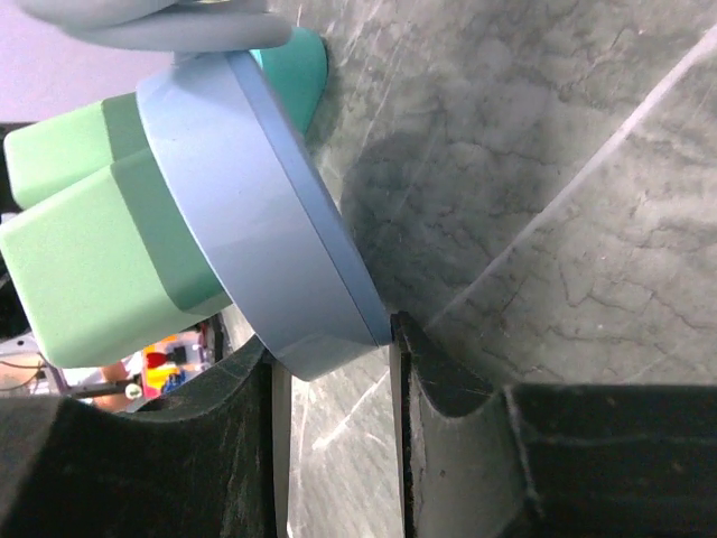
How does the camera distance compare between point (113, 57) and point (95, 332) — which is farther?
point (113, 57)

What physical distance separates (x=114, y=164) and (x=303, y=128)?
11.7 cm

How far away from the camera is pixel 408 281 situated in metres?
0.149

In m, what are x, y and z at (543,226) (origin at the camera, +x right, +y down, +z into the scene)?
(0.039, -0.009, 0.098)

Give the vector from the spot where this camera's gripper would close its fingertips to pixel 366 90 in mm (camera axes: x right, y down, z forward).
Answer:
(3, -82, 13)

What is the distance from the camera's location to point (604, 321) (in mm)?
87

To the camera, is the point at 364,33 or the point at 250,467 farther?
the point at 364,33

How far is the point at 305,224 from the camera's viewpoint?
0.090 metres

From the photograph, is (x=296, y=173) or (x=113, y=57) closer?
(x=296, y=173)

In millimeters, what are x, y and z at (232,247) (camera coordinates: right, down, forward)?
(-27, -4, 89)

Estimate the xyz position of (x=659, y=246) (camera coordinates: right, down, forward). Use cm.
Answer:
(5.1, -0.3, 7.7)

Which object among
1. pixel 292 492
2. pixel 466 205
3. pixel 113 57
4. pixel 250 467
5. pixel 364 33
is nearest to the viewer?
pixel 250 467

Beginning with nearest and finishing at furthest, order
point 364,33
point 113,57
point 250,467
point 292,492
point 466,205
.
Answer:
1. point 250,467
2. point 466,205
3. point 364,33
4. point 292,492
5. point 113,57

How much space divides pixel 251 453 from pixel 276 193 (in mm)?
52

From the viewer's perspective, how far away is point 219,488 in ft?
0.223

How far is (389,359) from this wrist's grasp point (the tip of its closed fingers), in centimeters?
2.6

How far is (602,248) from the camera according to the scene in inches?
3.40

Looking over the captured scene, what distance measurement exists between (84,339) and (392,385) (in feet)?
0.302

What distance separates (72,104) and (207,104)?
690 millimetres

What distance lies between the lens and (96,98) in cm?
63.4

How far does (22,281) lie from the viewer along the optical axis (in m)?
0.101

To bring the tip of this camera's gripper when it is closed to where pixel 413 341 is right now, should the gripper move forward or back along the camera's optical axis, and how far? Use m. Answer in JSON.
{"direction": "back", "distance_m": 0.035}

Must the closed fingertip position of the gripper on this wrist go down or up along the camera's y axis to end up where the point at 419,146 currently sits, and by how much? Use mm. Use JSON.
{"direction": "up", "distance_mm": 54}

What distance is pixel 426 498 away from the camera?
72 mm

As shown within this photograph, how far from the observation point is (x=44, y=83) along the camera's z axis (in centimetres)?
60.1

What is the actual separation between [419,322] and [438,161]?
0.052 metres

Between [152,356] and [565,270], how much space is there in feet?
1.672
